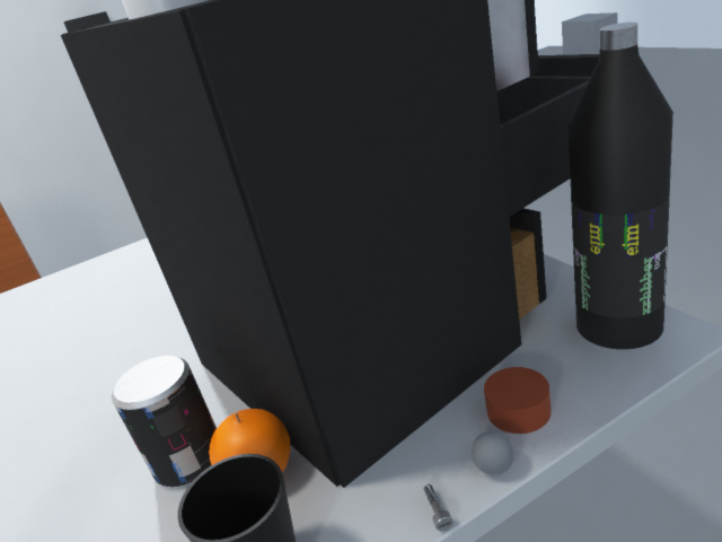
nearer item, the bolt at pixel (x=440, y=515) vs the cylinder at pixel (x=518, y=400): bolt
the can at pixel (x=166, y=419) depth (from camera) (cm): 53
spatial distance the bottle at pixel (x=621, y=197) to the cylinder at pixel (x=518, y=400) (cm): 21
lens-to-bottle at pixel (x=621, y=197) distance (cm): 52
